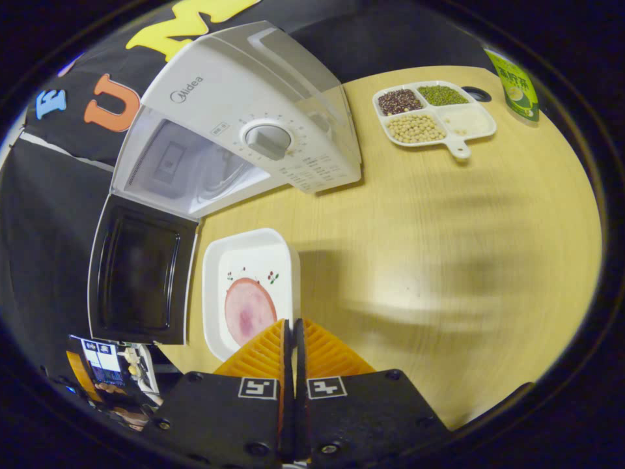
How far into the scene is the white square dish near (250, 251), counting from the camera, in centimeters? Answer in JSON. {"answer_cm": 21.8}
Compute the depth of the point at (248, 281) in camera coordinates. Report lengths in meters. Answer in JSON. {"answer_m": 0.203}
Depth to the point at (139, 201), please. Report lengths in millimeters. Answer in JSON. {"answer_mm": 299}
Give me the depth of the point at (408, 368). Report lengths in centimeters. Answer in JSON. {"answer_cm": 15.0}
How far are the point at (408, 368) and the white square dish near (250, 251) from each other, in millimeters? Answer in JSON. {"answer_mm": 220}
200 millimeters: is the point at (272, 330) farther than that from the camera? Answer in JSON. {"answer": false}
